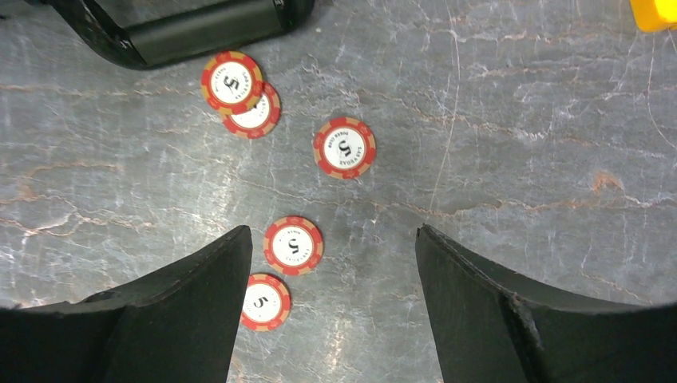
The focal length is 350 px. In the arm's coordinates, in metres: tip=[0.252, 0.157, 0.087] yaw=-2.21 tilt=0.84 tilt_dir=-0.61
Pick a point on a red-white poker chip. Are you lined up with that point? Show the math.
Red-white poker chip: pixel (267, 307)
Going straight down, the gripper lands at: (338, 212)
Offset right in the image ~ -0.047 m
Offset up in the image ~ -0.065 m
Image right, in the arm's axes = (cos(yaw), sin(yaw)) = (cos(-2.21), sin(-2.21)) = (-0.597, -0.803)
Image up, in the arm's axes = (-sin(yaw), cos(yaw)) = (0.803, -0.597)
Move = offset right * image right + offset up * image up = -0.047 * (-0.597, -0.803) + (-0.065) * (0.803, -0.597) = (-0.024, 0.077) m
Goal = tip + move = (0.252, 0.157) + (-0.024, 0.077) = (0.228, 0.234) m
Distance to move = sqrt((-0.024)**2 + 0.077**2) = 0.081 m
Lined up (within 0.02 m)? 0.081 >= 0.02, so no
